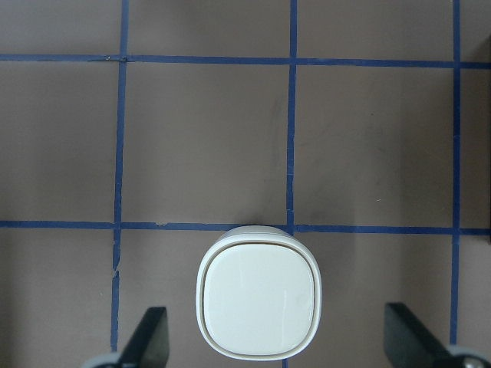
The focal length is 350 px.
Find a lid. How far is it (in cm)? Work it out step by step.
Pixel: (258, 289)
Opposite edges: (201, 300), (314, 300)
Apparent size = 314 − 201 = 113 px
Real size ≈ 12.0 cm
Depth = focal length × real size / apparent size = 350 × 12.0 / 113 = 37.2 cm
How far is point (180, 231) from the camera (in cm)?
50.1
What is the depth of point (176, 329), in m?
0.50
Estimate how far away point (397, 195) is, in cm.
50.3
